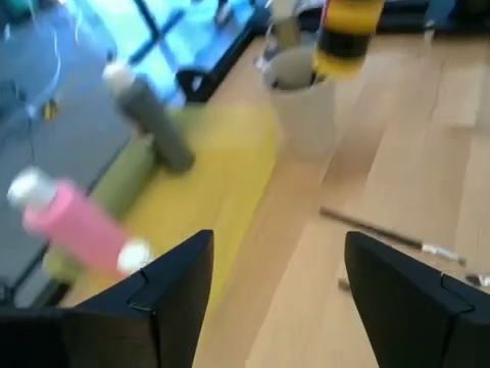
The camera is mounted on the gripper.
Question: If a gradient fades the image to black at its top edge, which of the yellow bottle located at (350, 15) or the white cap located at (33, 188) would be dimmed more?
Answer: the yellow bottle

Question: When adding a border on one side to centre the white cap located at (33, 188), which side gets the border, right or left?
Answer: left

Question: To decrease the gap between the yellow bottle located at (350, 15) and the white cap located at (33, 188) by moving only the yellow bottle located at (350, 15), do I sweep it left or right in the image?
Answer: left

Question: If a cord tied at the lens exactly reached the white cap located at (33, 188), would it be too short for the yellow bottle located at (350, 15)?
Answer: no

